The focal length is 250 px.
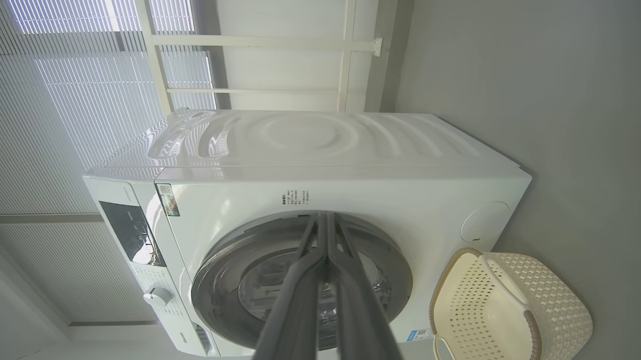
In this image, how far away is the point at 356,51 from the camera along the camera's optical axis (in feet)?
4.044

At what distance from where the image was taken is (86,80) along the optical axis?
127.9 cm

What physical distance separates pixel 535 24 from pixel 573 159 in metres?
0.296

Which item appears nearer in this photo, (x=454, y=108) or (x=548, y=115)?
(x=548, y=115)

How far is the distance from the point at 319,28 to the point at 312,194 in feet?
3.683

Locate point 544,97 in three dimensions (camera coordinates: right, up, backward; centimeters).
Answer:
(45.1, 20.3, -47.3)

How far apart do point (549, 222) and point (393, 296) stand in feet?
1.136

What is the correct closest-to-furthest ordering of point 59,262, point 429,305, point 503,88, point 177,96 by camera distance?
point 503,88 < point 429,305 < point 177,96 < point 59,262

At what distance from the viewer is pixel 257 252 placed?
0.483 metres

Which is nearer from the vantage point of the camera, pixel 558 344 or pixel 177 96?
pixel 558 344

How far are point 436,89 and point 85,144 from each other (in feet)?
6.274

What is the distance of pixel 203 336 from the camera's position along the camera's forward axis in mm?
707

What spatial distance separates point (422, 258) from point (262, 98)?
1.195 m

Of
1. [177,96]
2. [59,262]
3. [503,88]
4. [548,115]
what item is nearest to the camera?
[548,115]

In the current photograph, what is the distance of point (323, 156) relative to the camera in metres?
0.506

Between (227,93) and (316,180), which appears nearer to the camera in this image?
(316,180)

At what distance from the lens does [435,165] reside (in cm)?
49.4

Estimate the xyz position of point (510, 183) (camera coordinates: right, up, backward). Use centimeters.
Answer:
(37.8, 3.1, -47.8)

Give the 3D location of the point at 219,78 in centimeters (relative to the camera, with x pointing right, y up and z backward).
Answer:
(-52.1, 63.8, -129.6)

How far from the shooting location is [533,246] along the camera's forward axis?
501 mm

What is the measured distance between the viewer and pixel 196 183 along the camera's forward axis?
0.423 meters

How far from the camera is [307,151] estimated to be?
525 mm

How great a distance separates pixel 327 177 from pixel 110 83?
154.5 cm
